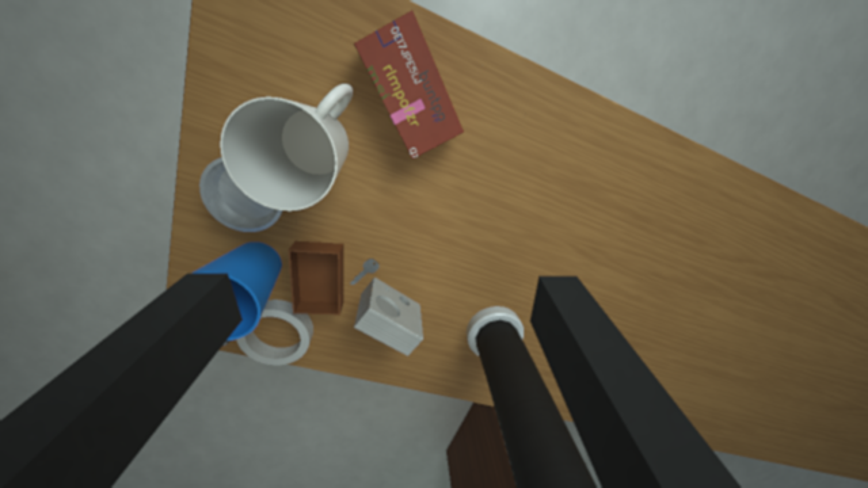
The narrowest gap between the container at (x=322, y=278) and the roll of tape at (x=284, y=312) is 0.8 centimetres.
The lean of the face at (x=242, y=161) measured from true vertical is 4°.
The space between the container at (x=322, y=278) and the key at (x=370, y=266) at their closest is 1.0 centimetres.
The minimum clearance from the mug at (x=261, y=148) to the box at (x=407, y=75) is 2.3 centimetres.
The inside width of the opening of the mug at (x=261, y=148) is 9.0 centimetres.
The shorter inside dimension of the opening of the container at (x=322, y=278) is 5.9 centimetres.
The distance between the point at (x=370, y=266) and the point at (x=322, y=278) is 7.2 centimetres.
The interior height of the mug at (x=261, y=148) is 12.0 centimetres.
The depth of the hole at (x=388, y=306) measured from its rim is 0.5 centimetres.
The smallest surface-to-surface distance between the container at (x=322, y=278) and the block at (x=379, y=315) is 2.5 centimetres.
